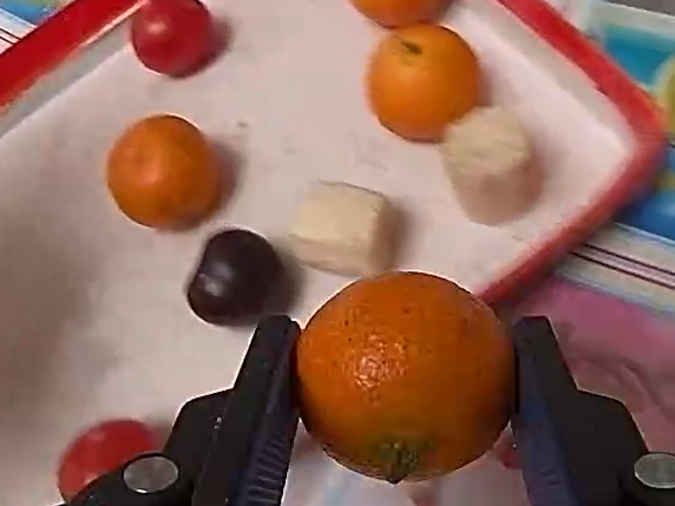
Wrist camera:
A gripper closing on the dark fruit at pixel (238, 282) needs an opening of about 2.7 centimeters.
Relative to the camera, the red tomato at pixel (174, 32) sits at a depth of 25.9 centimeters.
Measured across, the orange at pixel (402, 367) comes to 3.3 centimeters.
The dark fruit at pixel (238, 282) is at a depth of 19.1 centimeters.
